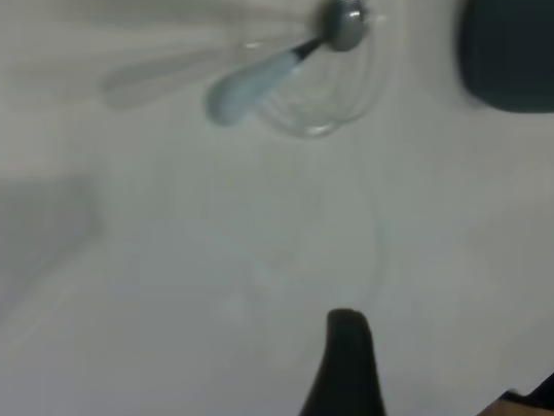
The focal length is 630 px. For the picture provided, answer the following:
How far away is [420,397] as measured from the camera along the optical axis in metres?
0.422

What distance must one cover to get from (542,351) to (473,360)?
160 mm

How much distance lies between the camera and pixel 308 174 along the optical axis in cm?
30.1

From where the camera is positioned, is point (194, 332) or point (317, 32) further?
point (317, 32)

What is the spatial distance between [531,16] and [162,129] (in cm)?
23.9

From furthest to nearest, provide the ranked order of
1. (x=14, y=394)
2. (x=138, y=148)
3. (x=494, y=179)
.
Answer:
(x=494, y=179)
(x=138, y=148)
(x=14, y=394)

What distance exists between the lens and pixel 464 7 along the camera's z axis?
0.391 metres

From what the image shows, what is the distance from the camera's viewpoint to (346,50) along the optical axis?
307 millimetres

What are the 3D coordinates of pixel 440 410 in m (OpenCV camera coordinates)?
(0.115, 0.143, 0.448)

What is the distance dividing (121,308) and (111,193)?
0.043m

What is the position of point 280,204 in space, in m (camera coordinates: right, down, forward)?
(0.001, -0.002, 0.289)

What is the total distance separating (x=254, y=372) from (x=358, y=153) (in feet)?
0.403

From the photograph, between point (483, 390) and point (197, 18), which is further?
point (483, 390)

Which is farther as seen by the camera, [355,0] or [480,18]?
[480,18]

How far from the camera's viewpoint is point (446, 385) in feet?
1.472

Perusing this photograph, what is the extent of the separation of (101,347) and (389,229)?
0.619ft

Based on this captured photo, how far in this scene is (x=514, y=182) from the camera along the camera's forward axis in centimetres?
48.7

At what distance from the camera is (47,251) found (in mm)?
208

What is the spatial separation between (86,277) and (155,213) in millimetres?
35

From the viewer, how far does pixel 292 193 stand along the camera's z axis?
0.294 metres

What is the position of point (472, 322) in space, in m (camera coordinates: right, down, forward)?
(0.144, 0.085, 0.467)

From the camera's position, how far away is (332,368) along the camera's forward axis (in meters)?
0.101

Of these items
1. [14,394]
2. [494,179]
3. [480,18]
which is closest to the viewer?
[14,394]
